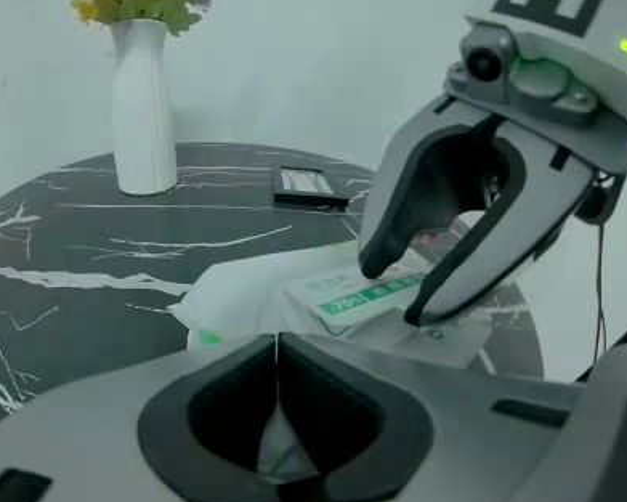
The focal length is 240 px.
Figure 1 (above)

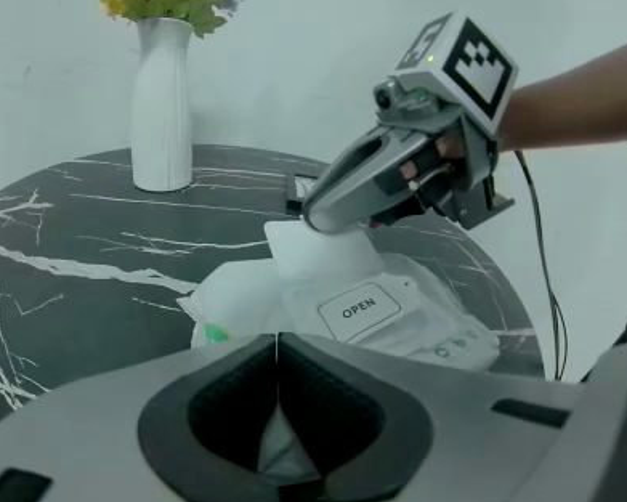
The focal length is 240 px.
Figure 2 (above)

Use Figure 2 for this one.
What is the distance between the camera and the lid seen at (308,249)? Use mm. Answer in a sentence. The lid seen at (308,249) lies at roughly 176 mm from the camera.
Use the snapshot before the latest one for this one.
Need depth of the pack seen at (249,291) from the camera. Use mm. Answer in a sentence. Along the camera's viewing axis, the pack seen at (249,291) is 135 mm out.
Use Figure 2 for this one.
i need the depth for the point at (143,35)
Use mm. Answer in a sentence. The z-distance from the camera to the point at (143,35) is 185 mm.
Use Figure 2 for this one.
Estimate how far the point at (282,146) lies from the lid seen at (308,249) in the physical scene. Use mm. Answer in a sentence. Going straight from the lid seen at (308,249) to the point at (282,146) covers 636 mm.
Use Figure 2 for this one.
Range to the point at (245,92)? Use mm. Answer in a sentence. The z-distance from the camera to the point at (245,92) is 660 mm.
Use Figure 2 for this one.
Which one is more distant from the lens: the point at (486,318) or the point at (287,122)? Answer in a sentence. When the point at (486,318) and the point at (287,122) are compared by camera distance, the farther is the point at (287,122).
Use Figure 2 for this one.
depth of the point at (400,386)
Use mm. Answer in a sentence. The camera is separated from the point at (400,386) by 71 mm.
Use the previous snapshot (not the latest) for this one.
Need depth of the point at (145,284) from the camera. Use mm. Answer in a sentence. Seen from the camera, the point at (145,284) lies at a depth of 168 mm.
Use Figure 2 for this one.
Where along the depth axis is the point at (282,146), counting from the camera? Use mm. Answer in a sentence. The point at (282,146) lies at roughly 713 mm from the camera.
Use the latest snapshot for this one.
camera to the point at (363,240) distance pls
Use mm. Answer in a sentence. The photo places the point at (363,240) at a depth of 198 mm.
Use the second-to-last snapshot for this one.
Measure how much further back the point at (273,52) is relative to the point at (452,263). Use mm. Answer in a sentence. Relative to the camera, the point at (273,52) is deeper than the point at (452,263) by 460 mm.
